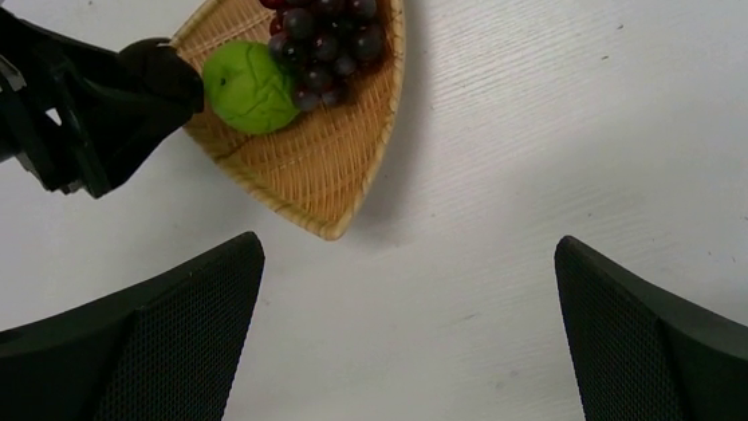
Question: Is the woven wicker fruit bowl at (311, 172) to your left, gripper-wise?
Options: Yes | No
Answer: Yes

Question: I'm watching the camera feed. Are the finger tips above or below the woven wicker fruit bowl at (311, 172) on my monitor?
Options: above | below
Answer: below

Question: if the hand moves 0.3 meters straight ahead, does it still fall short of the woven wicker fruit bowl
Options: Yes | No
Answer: No

